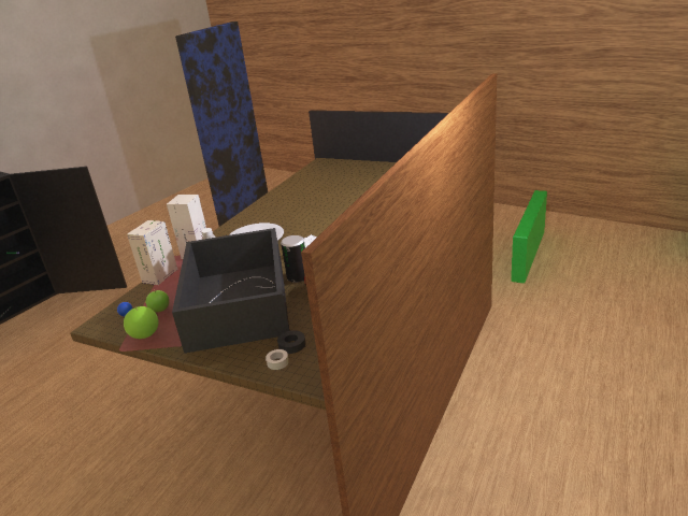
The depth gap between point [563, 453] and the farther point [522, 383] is 0.3 m.
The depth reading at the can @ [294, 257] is 1.6 m.
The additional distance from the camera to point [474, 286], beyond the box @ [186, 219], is 0.5 m.
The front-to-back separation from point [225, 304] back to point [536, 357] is 0.9 m.
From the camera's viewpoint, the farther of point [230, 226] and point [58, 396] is point [58, 396].
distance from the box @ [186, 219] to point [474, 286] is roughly 1.1 m
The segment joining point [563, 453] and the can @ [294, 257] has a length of 1.1 m.
